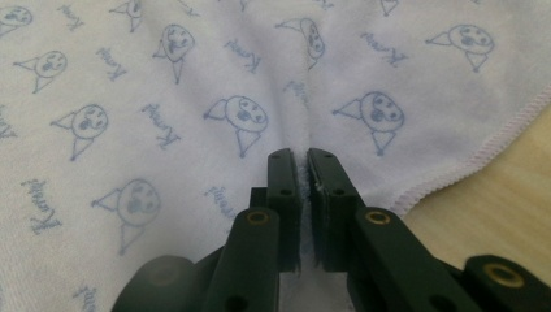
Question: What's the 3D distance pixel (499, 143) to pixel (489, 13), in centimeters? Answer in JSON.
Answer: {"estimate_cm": 9.0}

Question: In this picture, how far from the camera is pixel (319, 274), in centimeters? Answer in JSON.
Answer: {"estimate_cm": 9.2}

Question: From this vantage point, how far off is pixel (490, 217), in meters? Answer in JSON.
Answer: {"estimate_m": 0.122}

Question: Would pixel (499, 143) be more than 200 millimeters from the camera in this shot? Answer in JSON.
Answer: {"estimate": false}

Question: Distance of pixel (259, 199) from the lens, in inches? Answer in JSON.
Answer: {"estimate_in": 3.3}

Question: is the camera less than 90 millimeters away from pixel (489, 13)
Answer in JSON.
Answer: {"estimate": false}

